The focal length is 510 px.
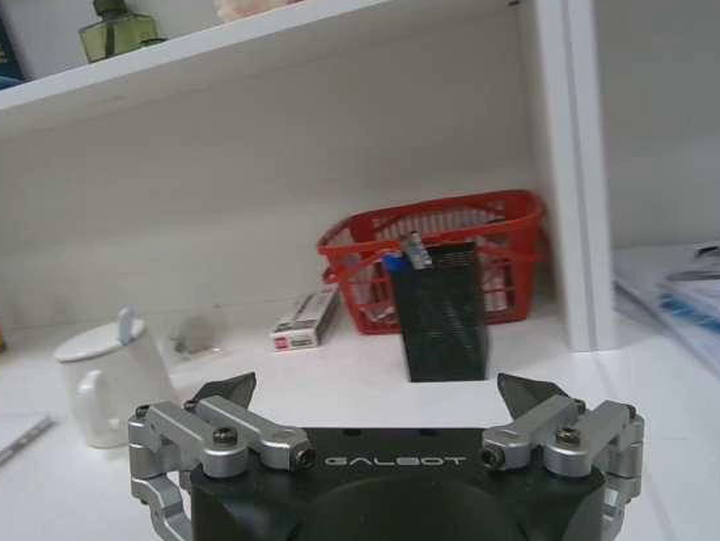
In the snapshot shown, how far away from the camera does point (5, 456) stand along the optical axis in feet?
1.563

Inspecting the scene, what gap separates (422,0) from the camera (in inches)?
16.74

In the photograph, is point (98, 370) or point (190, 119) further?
point (190, 119)

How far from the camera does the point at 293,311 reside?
0.650m

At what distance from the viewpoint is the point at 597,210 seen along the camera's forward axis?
1.363 feet

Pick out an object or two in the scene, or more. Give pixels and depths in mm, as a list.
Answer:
- white mug (117, 387): 447 mm
- black pen holder (444, 328): 442 mm
- red basket (505, 277): 524 mm

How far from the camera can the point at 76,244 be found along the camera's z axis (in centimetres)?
83.3

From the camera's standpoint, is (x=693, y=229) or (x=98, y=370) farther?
(x=693, y=229)

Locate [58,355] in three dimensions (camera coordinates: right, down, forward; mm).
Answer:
(-269, 76, 447)

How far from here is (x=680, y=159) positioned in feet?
1.950

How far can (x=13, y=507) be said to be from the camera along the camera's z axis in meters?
0.405

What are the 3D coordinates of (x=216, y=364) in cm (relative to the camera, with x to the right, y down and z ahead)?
(-16.8, 11.0, 59.5)

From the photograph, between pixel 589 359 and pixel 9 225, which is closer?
pixel 589 359

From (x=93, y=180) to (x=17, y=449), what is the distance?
44.0 centimetres

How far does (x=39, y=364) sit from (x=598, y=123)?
0.752 meters

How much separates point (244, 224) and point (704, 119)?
595mm

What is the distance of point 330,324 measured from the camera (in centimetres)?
64.0

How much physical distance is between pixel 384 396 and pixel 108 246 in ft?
1.915
